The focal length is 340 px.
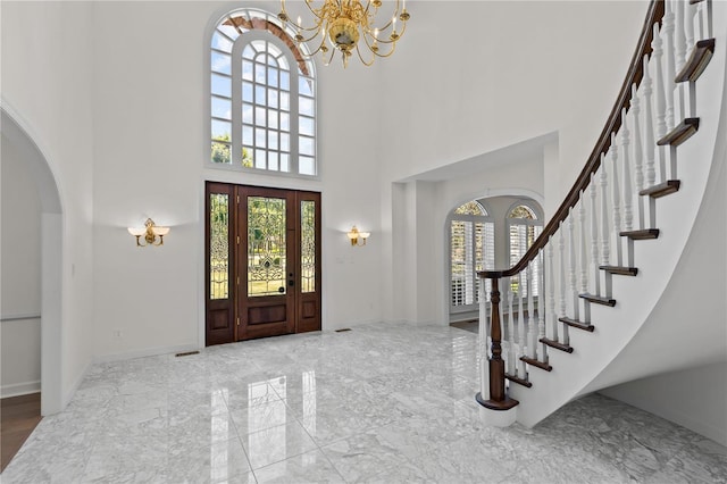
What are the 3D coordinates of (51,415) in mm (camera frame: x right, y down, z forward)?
(-2773, 1540, 3021)

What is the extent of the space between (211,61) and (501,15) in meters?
4.31

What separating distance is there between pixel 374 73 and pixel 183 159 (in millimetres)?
3999

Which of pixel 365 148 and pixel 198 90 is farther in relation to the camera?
pixel 365 148

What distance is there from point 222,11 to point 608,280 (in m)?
6.34

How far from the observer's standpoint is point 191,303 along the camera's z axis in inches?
198

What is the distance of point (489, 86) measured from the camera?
15.0ft

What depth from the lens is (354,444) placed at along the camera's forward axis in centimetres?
251

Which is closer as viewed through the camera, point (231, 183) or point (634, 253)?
point (634, 253)

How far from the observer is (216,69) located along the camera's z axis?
17.8 feet

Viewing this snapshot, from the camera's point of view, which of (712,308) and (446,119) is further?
(446,119)

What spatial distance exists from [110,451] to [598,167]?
3.93 meters

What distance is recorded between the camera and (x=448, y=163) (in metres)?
5.25

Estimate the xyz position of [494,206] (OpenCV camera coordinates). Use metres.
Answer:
(2.91, -0.79, 7.54)

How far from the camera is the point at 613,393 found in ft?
10.7

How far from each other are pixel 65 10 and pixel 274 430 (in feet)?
14.4

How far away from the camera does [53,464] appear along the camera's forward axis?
7.72 ft

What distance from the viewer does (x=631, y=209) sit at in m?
1.90

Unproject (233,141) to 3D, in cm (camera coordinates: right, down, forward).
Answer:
(-210, -162, 548)

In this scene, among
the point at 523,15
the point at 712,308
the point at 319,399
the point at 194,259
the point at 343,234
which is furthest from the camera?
the point at 343,234

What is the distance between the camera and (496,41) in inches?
177

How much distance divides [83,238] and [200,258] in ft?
4.67

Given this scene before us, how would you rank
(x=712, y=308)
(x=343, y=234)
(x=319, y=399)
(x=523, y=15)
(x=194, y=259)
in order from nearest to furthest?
(x=712, y=308), (x=319, y=399), (x=523, y=15), (x=194, y=259), (x=343, y=234)
